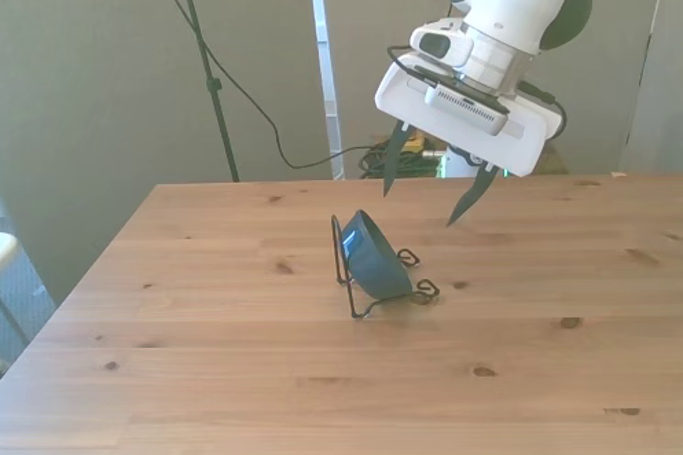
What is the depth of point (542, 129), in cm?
59.3
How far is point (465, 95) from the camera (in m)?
0.60
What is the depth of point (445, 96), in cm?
60.5
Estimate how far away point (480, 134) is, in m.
0.61
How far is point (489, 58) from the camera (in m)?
0.55
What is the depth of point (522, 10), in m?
0.53
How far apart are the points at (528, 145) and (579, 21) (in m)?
0.17
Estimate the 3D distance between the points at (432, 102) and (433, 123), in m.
0.02
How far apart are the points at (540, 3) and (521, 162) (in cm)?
16.9
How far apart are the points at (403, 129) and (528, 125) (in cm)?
14.3
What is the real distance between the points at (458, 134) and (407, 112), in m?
0.06
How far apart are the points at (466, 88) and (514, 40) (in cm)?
7.0
